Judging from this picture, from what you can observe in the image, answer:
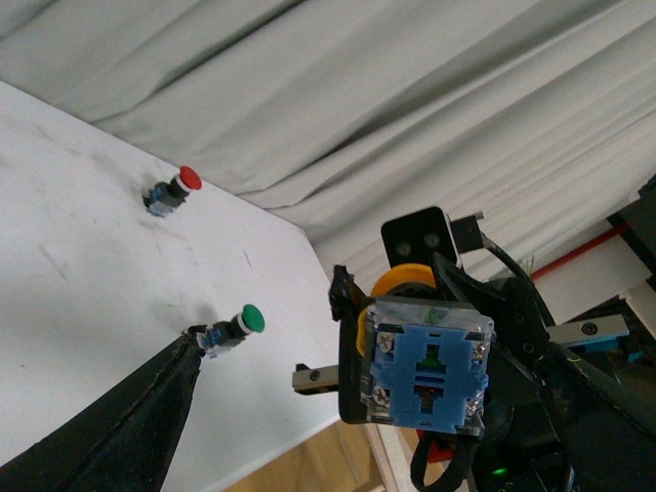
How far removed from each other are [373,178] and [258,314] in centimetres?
53.9

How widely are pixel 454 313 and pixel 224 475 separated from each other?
0.403 meters

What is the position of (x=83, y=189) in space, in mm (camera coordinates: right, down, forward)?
(-286, -73, 473)

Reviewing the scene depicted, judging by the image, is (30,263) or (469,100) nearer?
(30,263)

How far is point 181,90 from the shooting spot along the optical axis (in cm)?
53.5

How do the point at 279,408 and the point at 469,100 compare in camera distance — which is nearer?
the point at 279,408

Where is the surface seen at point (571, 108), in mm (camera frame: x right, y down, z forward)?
(555, -328, 926)

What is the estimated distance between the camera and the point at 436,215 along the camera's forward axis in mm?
261

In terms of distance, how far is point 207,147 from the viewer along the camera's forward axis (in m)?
0.670

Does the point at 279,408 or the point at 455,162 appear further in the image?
the point at 455,162

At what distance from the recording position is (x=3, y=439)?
0.273 metres

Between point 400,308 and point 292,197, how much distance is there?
0.812 metres

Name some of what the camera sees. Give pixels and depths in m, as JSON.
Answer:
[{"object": "table", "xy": [72, 287], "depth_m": 0.387}, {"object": "green-capped switch", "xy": [231, 330], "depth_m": 0.493}, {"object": "red-capped switch", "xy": [172, 191], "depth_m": 0.547}]

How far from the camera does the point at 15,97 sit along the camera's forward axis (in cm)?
45.4

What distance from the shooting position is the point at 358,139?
0.823 meters

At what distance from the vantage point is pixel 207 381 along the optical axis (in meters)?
0.479

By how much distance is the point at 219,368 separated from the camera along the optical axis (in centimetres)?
51.2

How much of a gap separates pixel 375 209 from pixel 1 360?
3.013 ft
